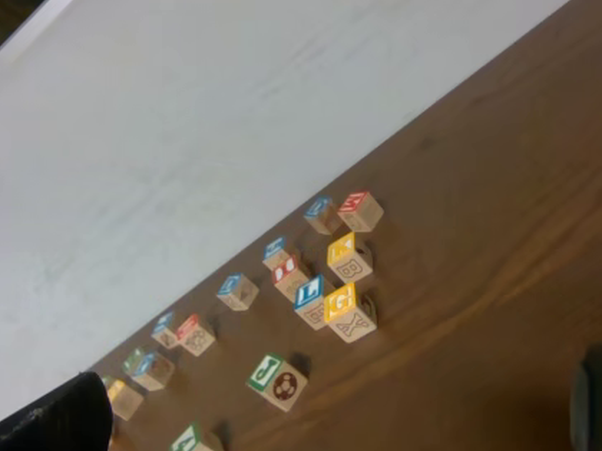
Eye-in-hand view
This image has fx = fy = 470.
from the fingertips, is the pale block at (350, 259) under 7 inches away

no

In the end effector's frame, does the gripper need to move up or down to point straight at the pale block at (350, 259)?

down

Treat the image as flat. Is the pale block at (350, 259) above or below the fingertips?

above

